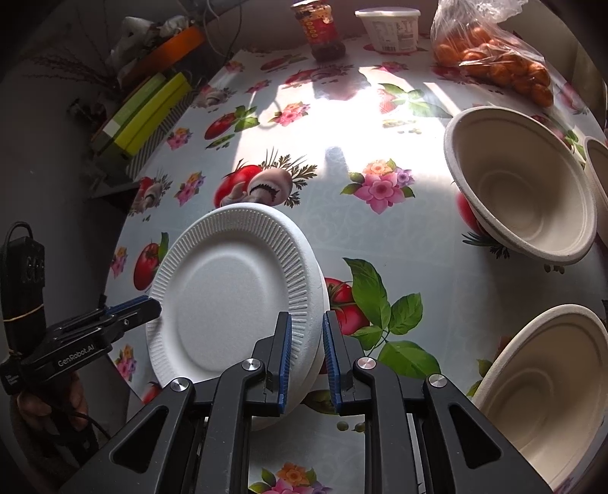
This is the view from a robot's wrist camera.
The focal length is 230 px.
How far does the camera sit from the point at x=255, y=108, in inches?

12.3 in

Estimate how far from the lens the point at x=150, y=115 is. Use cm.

40.5 cm

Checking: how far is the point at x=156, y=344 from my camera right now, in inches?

6.7 in

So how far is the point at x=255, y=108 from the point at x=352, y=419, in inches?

16.0 in

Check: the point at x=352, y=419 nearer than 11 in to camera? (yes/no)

yes

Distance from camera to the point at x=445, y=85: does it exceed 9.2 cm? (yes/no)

yes

